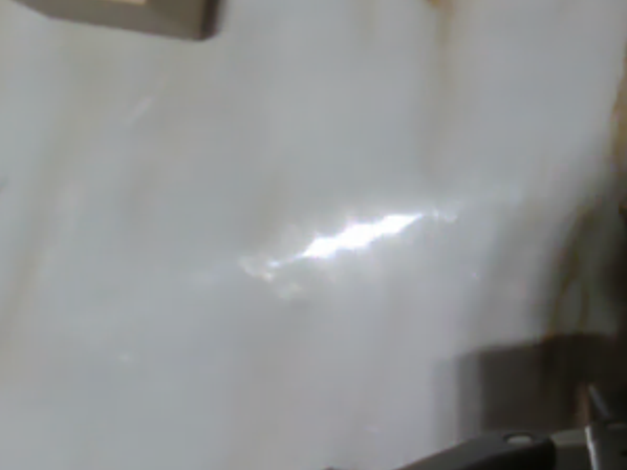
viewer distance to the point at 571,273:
0.284 m
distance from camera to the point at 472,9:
0.289 m
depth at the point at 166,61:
0.305 m
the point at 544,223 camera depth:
0.285 m
